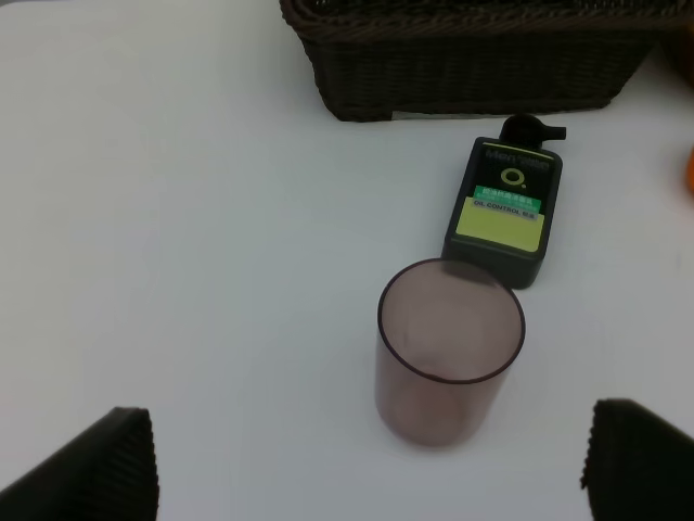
left or right from the fingertips to the dark basket @ (x=386, y=56): Right
fingertips to the cup: 24.2 centimetres
Image-frame vertical shift to point the gripper at the dark basket @ (x=386, y=56): Up
forward gap from the jaw tips along the gripper's pointing direction to the dark basket @ (x=386, y=56): 39.3 centimetres
